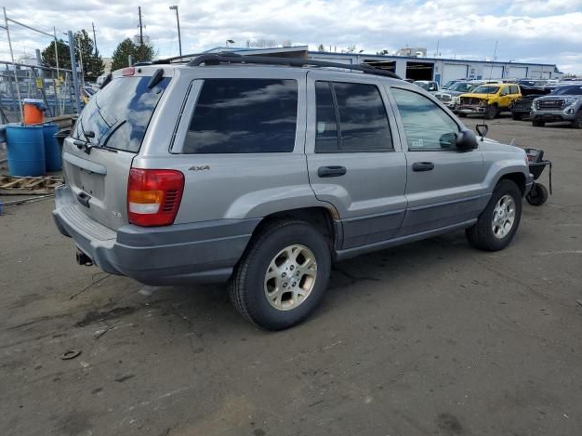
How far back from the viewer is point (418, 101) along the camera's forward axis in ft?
14.1

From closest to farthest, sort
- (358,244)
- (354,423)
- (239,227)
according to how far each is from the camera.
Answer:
(354,423) → (239,227) → (358,244)

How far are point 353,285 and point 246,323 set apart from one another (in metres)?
1.16

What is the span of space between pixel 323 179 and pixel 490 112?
24.0m

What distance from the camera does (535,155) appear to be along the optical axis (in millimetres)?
6977

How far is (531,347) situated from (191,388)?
7.67ft

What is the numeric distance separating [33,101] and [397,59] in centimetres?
4280

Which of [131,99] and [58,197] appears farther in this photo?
[58,197]

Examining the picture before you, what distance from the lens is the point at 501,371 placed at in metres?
3.05

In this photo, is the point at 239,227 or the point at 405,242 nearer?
the point at 239,227

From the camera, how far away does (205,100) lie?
10.0 feet

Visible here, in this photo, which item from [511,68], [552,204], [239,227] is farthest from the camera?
[511,68]

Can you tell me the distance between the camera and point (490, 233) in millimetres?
5140

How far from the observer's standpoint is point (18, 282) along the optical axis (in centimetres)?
441

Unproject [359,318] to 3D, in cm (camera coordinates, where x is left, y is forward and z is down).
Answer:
(-54, 375, 79)

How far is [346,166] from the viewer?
3605mm

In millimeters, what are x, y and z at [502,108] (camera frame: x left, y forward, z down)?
(-11337, 25568, -5880)

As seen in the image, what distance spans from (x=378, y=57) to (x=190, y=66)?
46.1 m

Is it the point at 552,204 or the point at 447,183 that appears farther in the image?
the point at 552,204

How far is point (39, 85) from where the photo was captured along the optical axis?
12301 millimetres

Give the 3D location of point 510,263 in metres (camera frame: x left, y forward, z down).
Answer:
(-2.30, 4.98, 0.48)

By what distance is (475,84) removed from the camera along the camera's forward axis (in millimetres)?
29091

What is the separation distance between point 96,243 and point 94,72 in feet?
197
